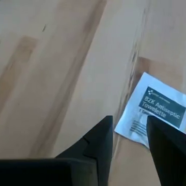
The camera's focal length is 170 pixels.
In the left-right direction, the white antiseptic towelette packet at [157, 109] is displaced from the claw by 2 cm to the right.
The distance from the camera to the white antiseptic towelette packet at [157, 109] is 13 cm.
